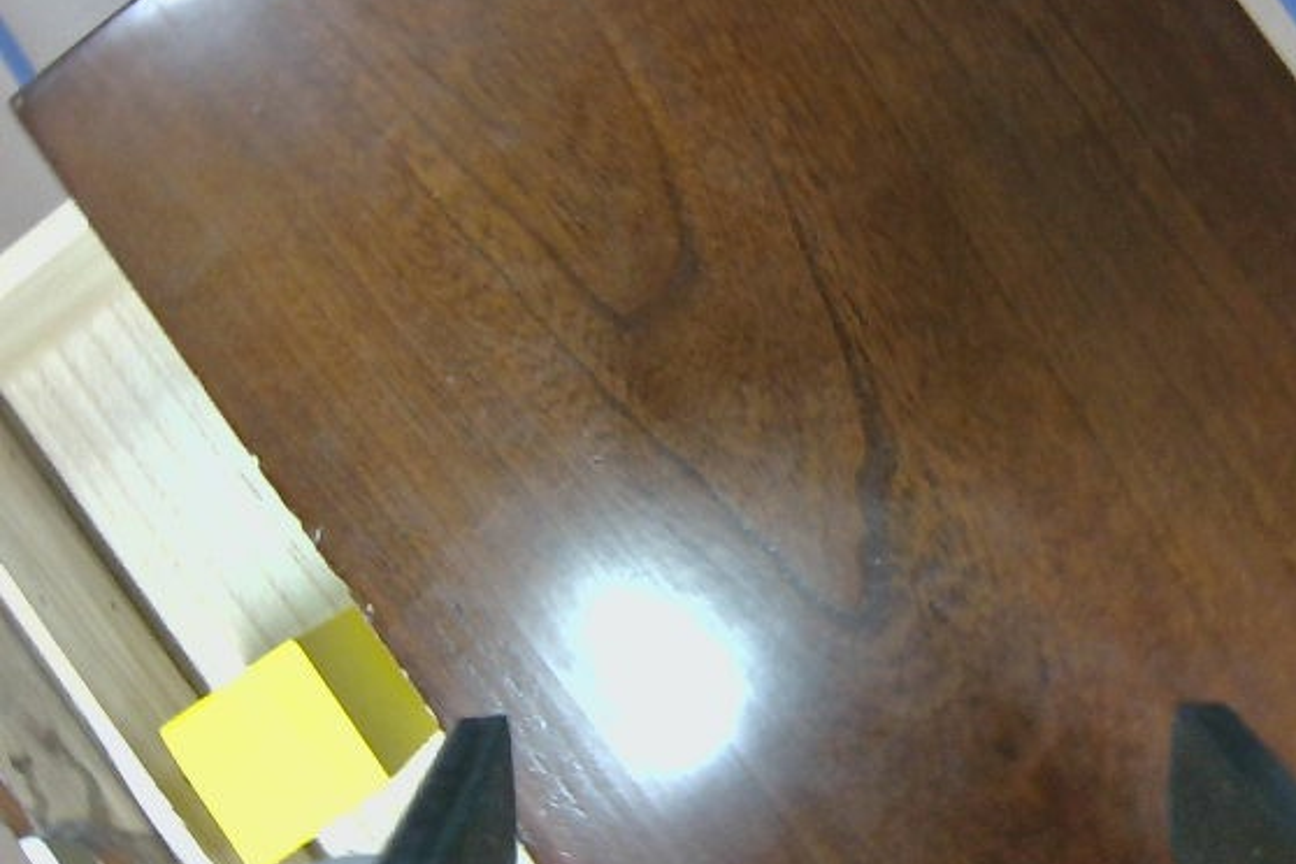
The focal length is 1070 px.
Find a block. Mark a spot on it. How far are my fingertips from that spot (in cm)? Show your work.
Where the fingertips would meet: pixel (832, 733), depth ≈ 16.0 cm
Block: pixel (286, 749), depth ≈ 30.4 cm
Forward = object depth - fingertip depth = 30.4 - 16.0 = 14.4 cm
Right of the fingertips ≈ -14.4 cm
Down from the fingertips ≈ 5.7 cm
Total distance = √(forward² + right² + down²) = √(14.4² + (-14.4)² + 5.7²) = 21.1 cm
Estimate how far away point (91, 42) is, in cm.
26.7
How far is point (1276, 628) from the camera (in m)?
0.258
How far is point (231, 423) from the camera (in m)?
0.264
